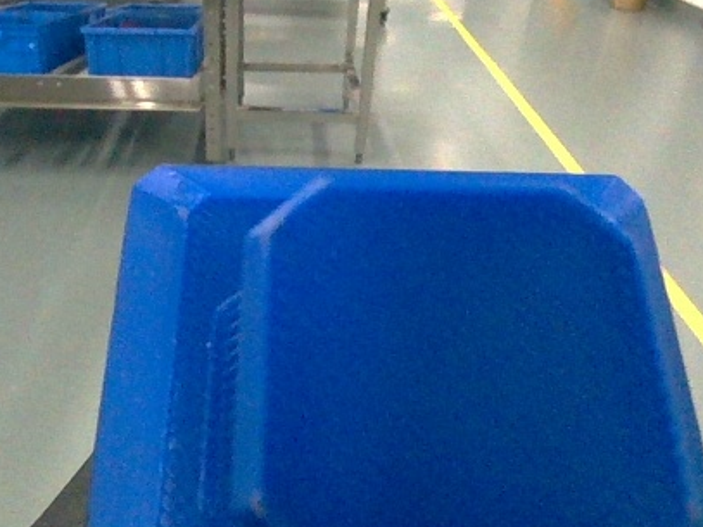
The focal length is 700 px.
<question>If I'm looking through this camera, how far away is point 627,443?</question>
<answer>Estimated at 2.5 in.</answer>
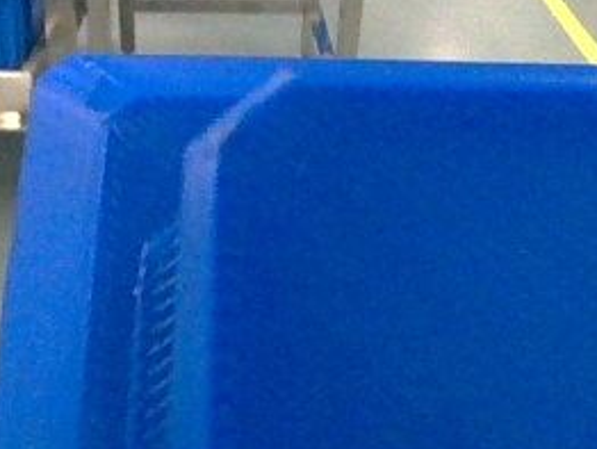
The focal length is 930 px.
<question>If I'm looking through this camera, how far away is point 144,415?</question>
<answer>Estimated at 2.5 in.</answer>
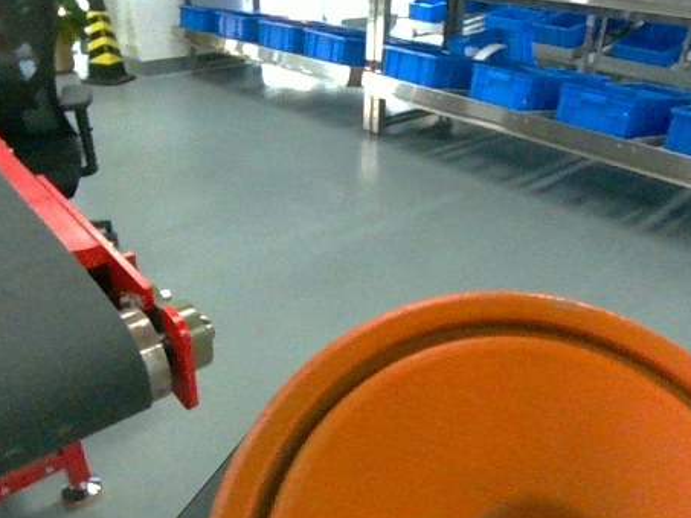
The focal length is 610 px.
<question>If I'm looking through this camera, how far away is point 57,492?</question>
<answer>Estimated at 52.1 in.</answer>
